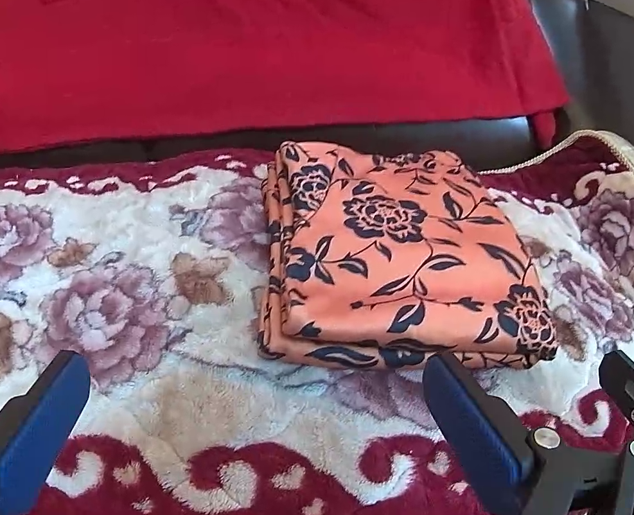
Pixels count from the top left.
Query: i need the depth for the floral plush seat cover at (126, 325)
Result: I'd estimate 292 mm.
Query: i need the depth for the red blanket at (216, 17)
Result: I'd estimate 516 mm.
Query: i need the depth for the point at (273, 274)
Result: I'd estimate 301 mm.
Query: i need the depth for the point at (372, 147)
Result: I'd estimate 594 mm.
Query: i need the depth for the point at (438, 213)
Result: I'd estimate 349 mm.
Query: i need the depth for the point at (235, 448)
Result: I'd estimate 224 mm.
